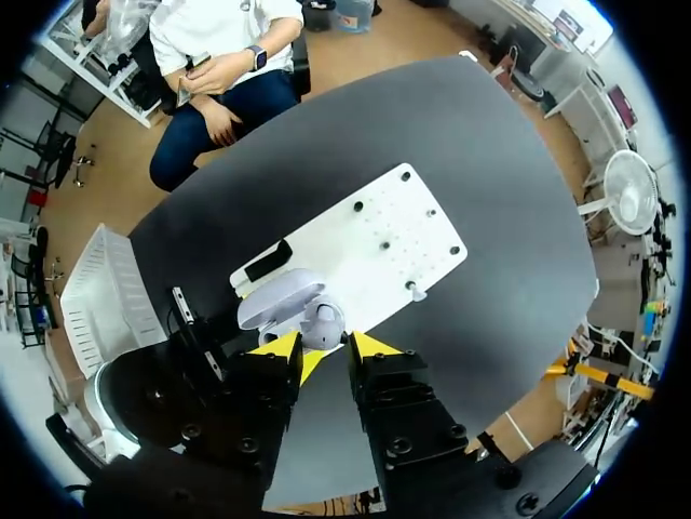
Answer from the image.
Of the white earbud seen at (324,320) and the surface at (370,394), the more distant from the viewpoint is the white earbud seen at (324,320).
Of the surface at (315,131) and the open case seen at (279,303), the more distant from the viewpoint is the surface at (315,131).
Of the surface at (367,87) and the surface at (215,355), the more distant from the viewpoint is the surface at (367,87).
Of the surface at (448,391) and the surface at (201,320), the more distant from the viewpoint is the surface at (448,391).
